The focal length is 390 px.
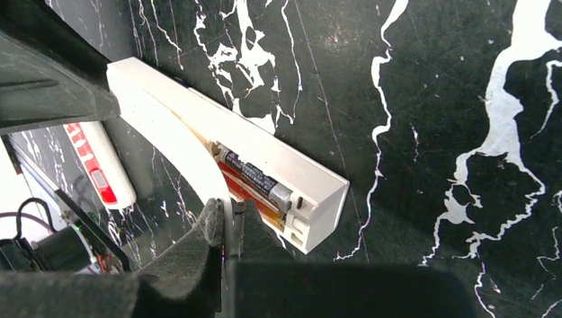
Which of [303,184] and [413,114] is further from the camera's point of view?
[303,184]

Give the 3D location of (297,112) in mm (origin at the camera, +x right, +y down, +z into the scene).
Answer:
(6, -19, 163)

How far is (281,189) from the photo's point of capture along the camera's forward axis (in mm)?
156

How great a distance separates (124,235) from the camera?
406mm

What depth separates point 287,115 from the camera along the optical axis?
0.549ft

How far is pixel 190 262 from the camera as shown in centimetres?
8.2

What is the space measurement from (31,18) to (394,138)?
21.9 centimetres

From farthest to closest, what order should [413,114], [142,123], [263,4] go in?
[142,123] > [263,4] > [413,114]

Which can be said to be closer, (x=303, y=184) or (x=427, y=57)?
(x=427, y=57)

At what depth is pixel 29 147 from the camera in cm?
56.4

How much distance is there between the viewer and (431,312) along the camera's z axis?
1.27 inches

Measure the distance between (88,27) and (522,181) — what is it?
26.8 centimetres

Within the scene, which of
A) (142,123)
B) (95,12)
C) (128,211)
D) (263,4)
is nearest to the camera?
(263,4)

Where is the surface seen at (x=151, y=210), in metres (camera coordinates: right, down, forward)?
(-0.110, 0.044, 0.323)

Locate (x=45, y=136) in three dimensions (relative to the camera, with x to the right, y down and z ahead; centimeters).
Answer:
(-29.4, -2.9, 46.4)

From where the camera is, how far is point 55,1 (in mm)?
282

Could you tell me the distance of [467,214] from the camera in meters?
0.131

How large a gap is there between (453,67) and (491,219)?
1.94 inches

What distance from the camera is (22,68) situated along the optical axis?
19.4 centimetres

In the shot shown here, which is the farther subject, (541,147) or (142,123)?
(142,123)

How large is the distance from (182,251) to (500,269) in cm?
10.4

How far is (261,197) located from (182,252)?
0.074 meters

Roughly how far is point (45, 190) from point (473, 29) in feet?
2.236
